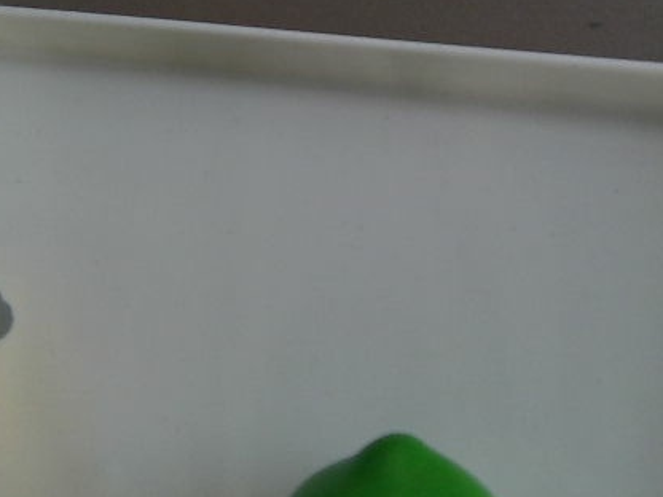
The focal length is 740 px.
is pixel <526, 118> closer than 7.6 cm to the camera No.
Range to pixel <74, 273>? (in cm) 19.2 cm.
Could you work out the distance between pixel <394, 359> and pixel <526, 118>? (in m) 0.065 m.
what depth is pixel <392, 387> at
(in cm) 17.4 cm.
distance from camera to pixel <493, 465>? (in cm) 16.9 cm.
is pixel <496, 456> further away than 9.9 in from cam No.
